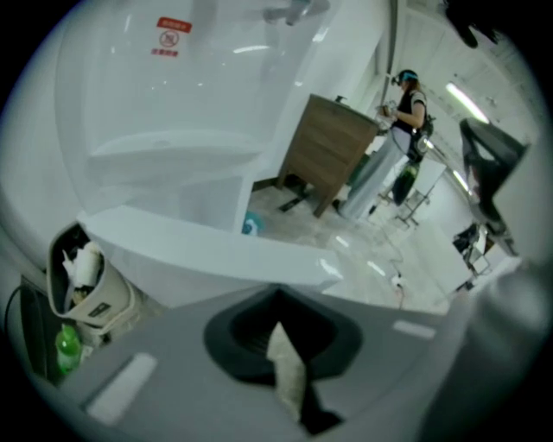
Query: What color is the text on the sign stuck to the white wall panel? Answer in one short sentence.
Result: The text below the sign's symbol is red.
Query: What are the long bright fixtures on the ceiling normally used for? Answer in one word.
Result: Lighting
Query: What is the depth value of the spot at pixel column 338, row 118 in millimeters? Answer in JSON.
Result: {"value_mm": 627}
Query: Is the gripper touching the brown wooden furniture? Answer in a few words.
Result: No, it isn't.
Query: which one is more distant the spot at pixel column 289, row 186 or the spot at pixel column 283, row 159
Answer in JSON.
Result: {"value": "spot at pixel column 289, row 186"}
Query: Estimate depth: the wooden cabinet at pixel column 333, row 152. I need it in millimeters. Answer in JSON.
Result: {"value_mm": 730}
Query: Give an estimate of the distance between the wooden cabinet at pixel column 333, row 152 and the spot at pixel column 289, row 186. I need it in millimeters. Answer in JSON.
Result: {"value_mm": 512}
